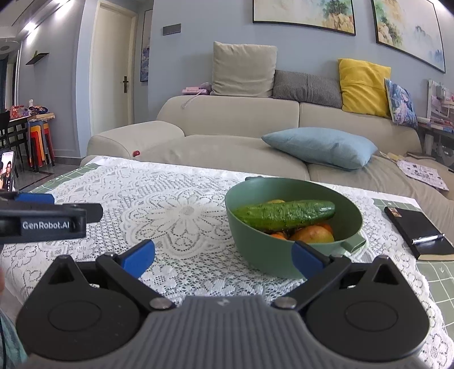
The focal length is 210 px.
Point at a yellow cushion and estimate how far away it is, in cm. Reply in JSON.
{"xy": [363, 88], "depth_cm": 107.5}
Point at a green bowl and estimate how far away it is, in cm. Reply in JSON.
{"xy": [267, 253], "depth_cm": 22.0}
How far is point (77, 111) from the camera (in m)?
1.85
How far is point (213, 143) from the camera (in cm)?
96.8
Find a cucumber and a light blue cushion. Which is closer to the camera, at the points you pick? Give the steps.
Cucumber: at (267, 217), depth ≈ 26.1 cm
Light blue cushion: at (327, 146), depth ≈ 71.8 cm
Comparison: 26.1 < 71.8
Answer: cucumber
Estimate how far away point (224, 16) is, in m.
1.24
